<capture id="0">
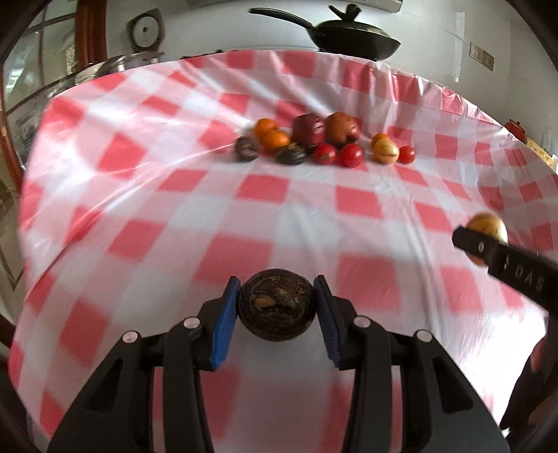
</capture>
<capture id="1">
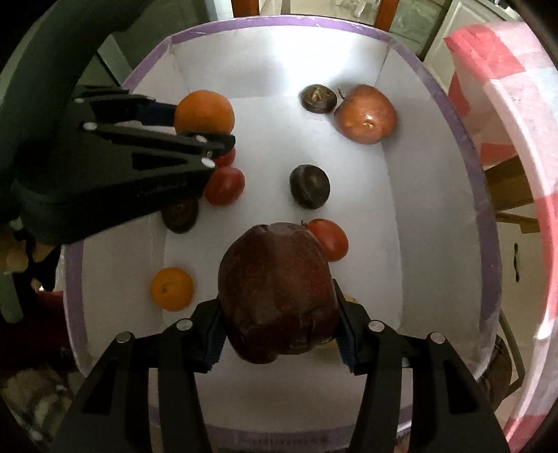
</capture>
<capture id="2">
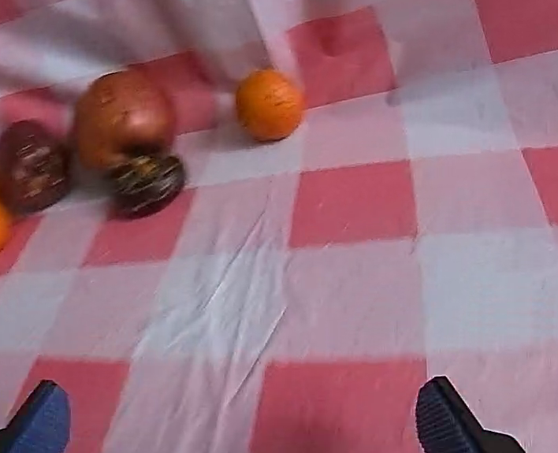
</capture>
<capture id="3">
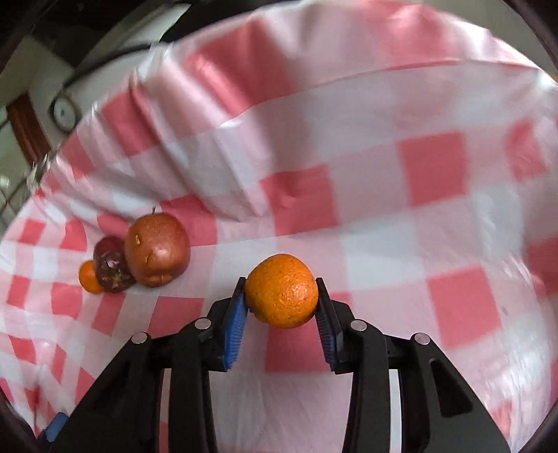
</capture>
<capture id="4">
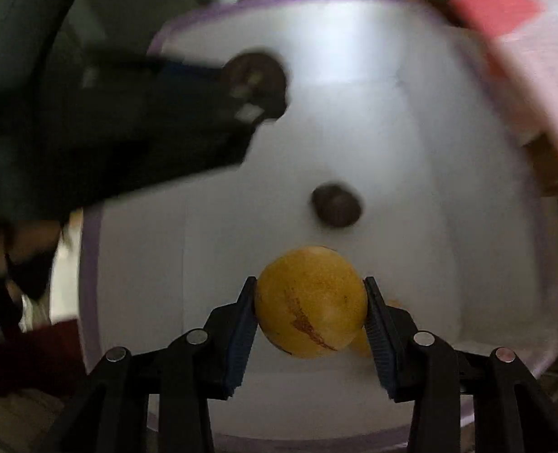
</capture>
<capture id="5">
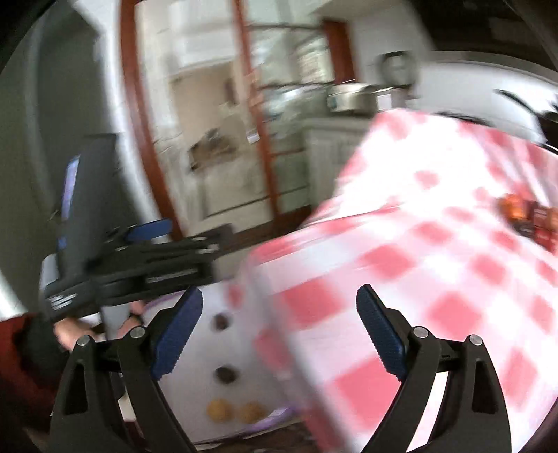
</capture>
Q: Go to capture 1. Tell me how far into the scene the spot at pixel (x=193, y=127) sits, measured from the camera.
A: ~5 inches
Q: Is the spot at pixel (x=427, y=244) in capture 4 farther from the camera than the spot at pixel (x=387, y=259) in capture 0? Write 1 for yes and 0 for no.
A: 1
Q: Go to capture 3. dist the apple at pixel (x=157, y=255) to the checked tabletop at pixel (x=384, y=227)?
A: ~7 inches
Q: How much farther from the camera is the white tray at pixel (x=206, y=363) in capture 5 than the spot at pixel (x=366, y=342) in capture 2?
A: 9 inches
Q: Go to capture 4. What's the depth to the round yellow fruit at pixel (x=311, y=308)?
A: ~4 inches
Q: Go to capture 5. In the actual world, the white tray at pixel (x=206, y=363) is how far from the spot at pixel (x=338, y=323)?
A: ~14 inches
